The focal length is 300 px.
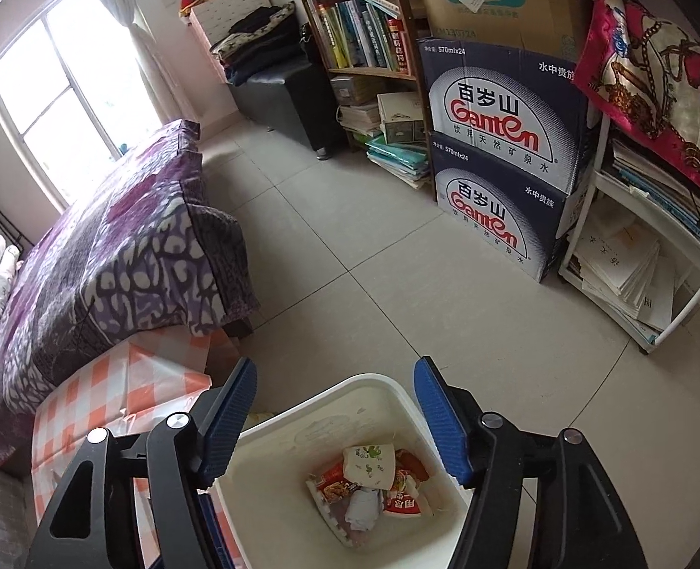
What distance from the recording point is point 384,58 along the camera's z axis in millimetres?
642

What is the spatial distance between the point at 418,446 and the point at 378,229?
1.848ft

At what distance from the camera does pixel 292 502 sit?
342 millimetres

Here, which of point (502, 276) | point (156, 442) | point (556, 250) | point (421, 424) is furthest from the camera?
point (502, 276)

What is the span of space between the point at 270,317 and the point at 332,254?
23.0cm

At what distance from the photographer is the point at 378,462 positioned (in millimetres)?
402

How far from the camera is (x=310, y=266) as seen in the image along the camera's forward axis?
779mm

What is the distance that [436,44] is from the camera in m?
0.417

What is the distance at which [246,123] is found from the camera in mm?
1874

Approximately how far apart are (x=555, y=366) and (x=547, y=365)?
1.8 centimetres

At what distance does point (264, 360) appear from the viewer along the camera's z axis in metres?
0.634

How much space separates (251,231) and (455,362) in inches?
29.66

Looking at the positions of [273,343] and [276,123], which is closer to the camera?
[273,343]

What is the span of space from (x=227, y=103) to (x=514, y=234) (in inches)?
89.76

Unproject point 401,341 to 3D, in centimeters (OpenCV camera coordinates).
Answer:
(10.4, 11.4, 58.6)

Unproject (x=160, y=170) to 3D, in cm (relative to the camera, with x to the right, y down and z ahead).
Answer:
(-50.9, -31.4, 64.2)

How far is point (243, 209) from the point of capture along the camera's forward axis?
106.4 centimetres

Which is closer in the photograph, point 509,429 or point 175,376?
point 509,429

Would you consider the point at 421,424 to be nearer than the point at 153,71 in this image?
Yes

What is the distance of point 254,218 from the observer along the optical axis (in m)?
0.997

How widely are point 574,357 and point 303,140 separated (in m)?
1.143

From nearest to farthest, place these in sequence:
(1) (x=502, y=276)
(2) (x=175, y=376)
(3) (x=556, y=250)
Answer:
(2) (x=175, y=376) < (3) (x=556, y=250) < (1) (x=502, y=276)

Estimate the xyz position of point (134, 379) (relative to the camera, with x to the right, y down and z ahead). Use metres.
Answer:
(-0.338, 0.149, 0.359)
